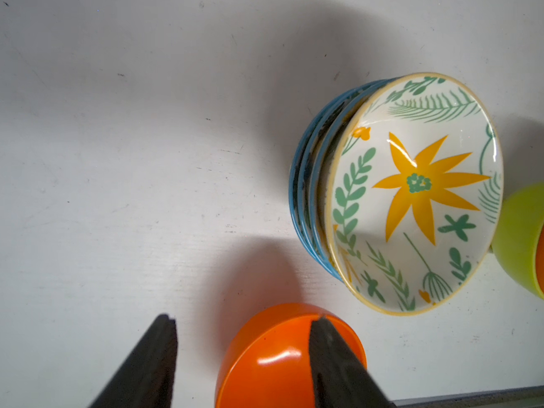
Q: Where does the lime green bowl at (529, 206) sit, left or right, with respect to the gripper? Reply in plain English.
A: With respect to the fingers, the lime green bowl at (529, 206) is located on the right.
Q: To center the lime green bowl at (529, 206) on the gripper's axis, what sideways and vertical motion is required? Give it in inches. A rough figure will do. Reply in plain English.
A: In the tool frame, pointing the fingers straight at the lime green bowl at (529, 206) calls for a shift of 10 in right and 2 in down.
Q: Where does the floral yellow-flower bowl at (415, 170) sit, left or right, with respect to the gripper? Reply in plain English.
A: With respect to the fingers, the floral yellow-flower bowl at (415, 170) is located on the right.
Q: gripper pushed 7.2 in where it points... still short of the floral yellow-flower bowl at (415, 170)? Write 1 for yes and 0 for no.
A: 0
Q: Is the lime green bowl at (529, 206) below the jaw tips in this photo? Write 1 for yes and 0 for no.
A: 0.
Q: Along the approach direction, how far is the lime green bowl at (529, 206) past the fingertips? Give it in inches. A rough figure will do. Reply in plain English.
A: Measured along the approach axis, the fingertips are short of the lime green bowl at (529, 206) by 6 in.
